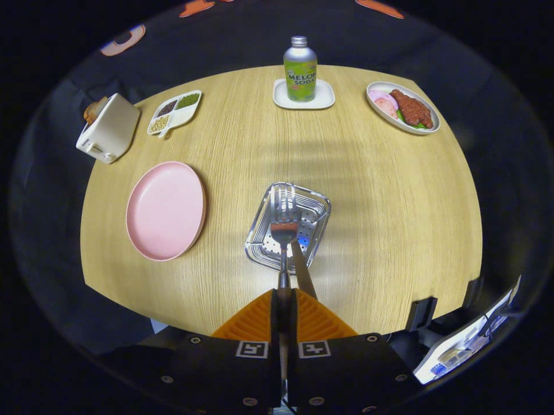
> closer one? the wooden table at <395, 230> / the pink plate at <165, 210>
The wooden table
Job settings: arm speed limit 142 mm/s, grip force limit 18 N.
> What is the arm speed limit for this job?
142 mm/s
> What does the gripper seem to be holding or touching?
A fork
> How far off is the point at <325, 172> from whoever took this picture (millimeters)?
About 312 millimeters
> Where along the depth axis is the divided snack tray at <175, 111>, counting from the camera (millimeters)?
About 394 millimeters
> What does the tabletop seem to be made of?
The tabletop seems to be made of light-coloured wood or a wood-look laminate.
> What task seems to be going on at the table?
The gripper seems to be handling a fork over the metal tray, perhaps picking it up or setting it down.
